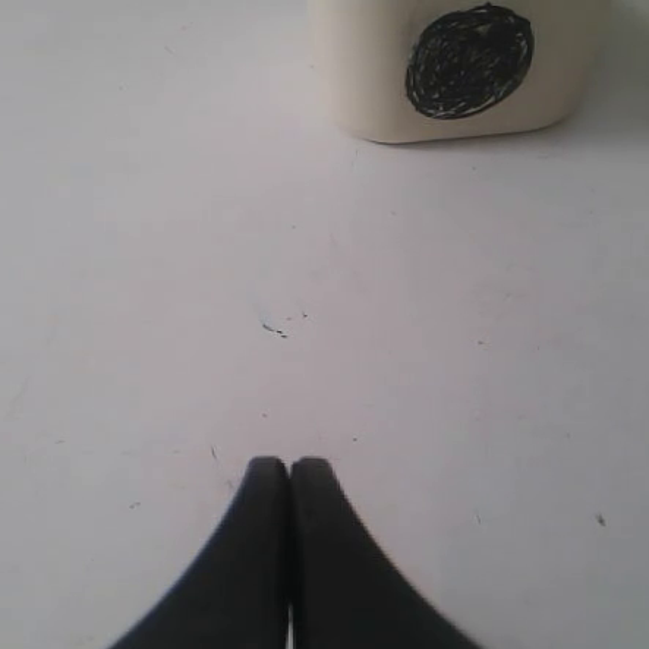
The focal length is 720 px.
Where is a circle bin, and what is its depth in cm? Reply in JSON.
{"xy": [457, 72], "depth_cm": 38.2}
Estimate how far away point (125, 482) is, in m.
0.265
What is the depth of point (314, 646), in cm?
7.0
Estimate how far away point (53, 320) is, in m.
0.332
